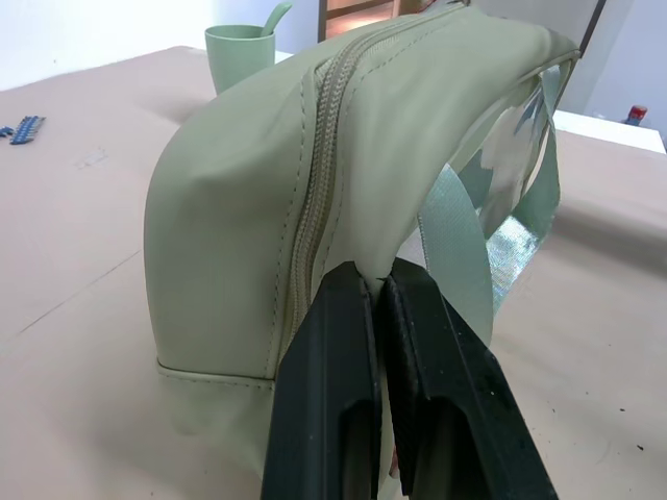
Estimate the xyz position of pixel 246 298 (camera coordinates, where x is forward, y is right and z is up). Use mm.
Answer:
(123, -26, -14)

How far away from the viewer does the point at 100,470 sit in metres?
0.18

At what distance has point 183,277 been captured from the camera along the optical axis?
122 mm

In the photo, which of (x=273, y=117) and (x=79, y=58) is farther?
(x=79, y=58)

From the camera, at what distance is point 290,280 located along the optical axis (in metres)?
0.12

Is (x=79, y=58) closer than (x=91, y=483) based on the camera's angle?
No

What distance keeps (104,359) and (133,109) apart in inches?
15.23

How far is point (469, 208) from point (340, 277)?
0.200ft

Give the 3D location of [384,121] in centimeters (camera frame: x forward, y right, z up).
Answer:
(9.7, 1.2, 3.1)

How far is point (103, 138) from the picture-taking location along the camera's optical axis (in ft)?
1.43

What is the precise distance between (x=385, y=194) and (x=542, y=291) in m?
0.24

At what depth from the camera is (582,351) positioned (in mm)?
245

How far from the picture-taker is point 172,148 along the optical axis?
11.8 centimetres

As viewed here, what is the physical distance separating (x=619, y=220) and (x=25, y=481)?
457mm

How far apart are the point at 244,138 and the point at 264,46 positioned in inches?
14.05

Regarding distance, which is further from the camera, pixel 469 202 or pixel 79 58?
pixel 79 58

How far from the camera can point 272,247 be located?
0.12 meters

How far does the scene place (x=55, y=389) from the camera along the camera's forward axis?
0.21 m

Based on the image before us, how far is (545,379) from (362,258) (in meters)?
0.19

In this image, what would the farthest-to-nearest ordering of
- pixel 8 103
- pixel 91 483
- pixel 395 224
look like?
pixel 8 103, pixel 91 483, pixel 395 224

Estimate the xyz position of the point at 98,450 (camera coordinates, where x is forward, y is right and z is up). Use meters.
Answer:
(0.183, -0.107, -0.091)

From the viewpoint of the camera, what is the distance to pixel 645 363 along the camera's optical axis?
0.24 meters

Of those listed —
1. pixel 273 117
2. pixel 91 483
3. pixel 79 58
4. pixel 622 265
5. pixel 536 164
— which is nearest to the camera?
pixel 273 117
